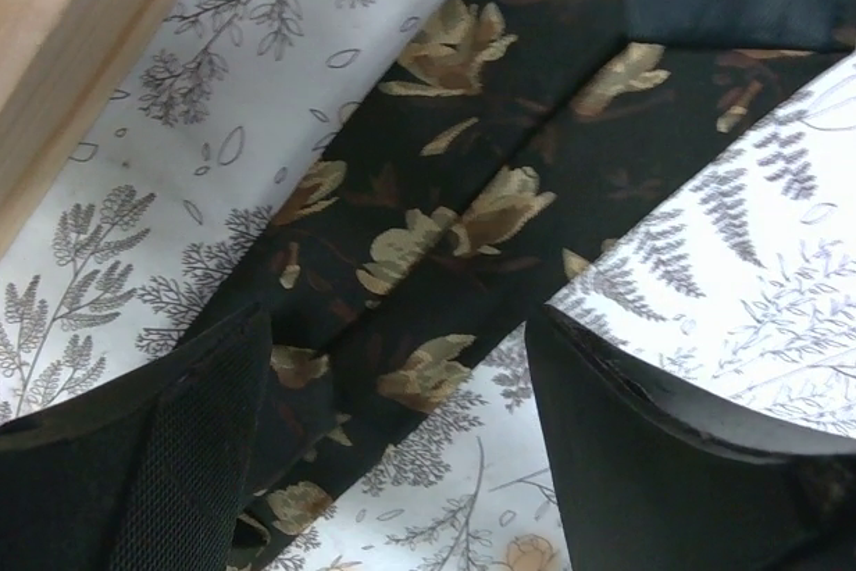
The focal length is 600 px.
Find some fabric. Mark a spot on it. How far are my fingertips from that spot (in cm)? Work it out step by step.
Where the fingertips would meet: pixel (399, 318), depth ≈ 14.9 cm
Fabric: pixel (538, 122), depth ≈ 14.8 cm
Forward = object depth − fingertip depth = 14.8 − 14.9 = -0.1 cm
Right of the fingertips ≈ 3.4 cm
Down from the fingertips ≈ -4.8 cm
Straight-line distance = √(forward² + right² + down²) = √((-0.1)² + 3.4² + (-4.8)²) = 5.9 cm
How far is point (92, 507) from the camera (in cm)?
6.4
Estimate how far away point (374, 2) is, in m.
0.14
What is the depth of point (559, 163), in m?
0.15
